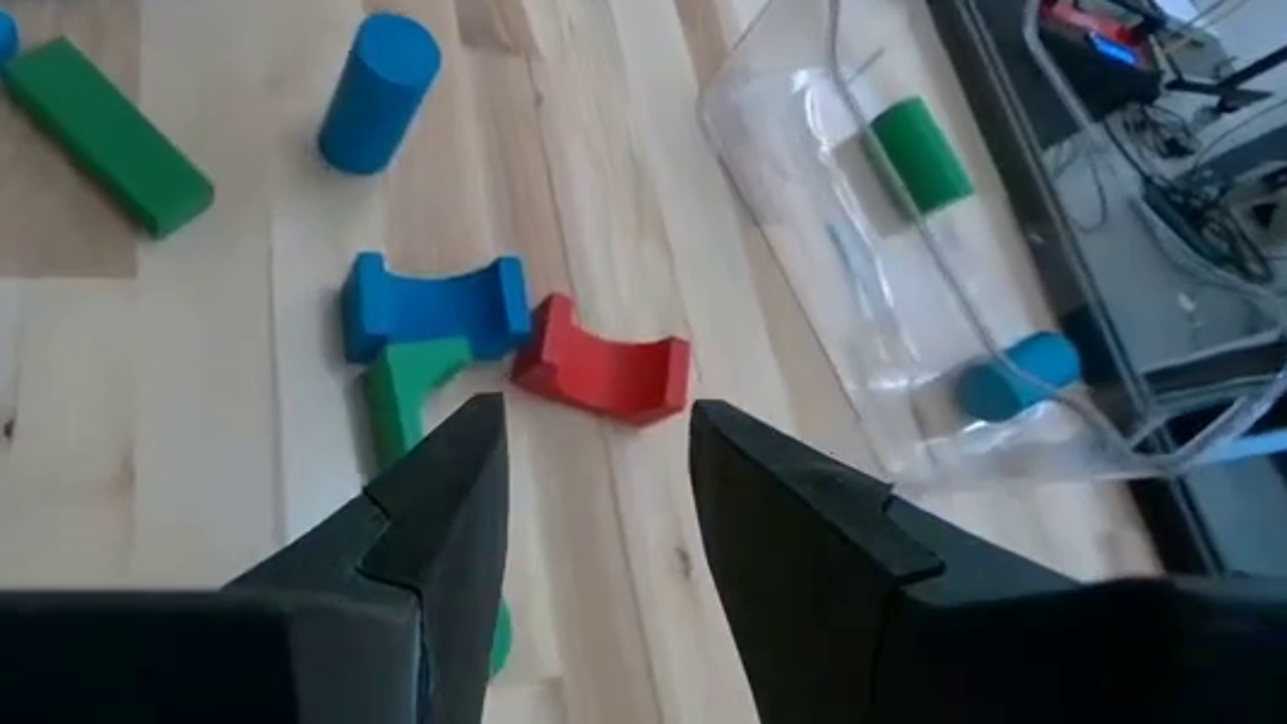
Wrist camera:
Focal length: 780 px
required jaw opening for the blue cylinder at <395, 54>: 1.1 in
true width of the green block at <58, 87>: 1.0 in
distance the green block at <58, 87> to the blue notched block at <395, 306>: 5.2 in
